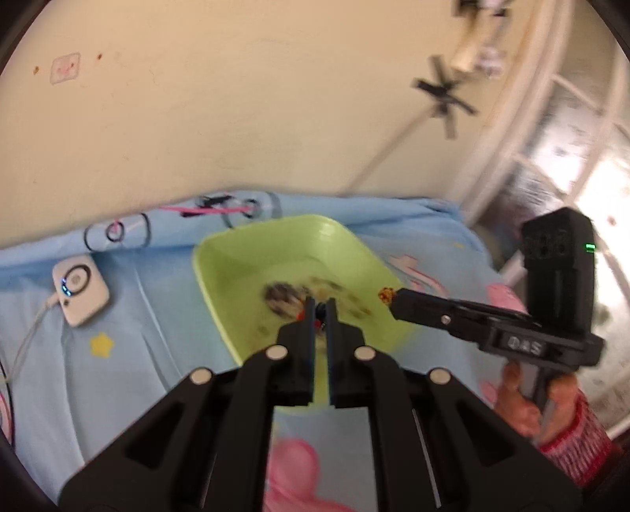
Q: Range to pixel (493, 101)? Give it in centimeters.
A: 37.4 centimeters
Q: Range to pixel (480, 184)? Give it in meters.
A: 0.535 meters
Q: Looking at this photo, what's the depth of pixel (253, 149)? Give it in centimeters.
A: 24.8 centimeters
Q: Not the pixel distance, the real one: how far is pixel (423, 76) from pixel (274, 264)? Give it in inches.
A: 13.3 inches
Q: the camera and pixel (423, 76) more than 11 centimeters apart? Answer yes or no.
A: yes
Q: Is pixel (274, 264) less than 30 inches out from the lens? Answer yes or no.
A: yes
